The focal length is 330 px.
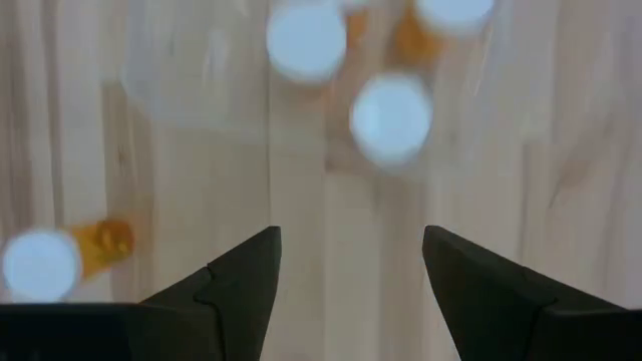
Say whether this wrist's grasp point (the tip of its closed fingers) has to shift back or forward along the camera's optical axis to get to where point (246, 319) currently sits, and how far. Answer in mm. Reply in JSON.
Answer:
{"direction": "back", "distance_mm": 37}

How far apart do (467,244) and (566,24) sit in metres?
0.256

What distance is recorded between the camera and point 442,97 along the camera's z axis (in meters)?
0.252

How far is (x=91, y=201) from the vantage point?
10.24 inches

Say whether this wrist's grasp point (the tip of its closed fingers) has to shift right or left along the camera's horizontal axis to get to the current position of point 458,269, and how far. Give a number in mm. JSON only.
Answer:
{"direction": "right", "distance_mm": 24}

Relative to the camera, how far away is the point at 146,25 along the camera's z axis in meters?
0.250

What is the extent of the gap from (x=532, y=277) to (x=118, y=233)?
277 mm

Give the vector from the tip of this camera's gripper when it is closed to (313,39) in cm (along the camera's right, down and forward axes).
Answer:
(-1.5, -9.8, 7.1)

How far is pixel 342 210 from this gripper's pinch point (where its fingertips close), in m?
0.150

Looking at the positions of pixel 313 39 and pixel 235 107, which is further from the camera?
pixel 235 107

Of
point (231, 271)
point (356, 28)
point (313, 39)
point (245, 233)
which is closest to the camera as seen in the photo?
point (231, 271)

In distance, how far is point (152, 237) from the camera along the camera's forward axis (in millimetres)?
262

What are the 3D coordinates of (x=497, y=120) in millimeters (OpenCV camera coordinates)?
(137, -48, 253)

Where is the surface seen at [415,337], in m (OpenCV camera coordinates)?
(0.077, 0.128, 0.266)

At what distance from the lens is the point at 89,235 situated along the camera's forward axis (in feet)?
0.736

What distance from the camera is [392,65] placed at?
25.0 cm

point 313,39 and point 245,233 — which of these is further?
point 245,233

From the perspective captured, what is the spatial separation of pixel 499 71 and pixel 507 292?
237mm

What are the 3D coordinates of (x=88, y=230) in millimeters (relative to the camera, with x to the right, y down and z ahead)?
(-168, 34, 232)

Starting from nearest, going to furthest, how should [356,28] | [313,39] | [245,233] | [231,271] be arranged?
[231,271], [313,39], [356,28], [245,233]

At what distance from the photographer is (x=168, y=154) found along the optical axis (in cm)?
25.7

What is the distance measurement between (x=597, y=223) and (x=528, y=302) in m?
0.270

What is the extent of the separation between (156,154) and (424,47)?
8.47 inches

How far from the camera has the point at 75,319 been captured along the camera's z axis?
0.035 metres

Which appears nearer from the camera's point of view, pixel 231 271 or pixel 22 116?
pixel 231 271

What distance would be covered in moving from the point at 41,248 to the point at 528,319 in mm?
253

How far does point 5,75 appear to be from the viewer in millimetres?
253
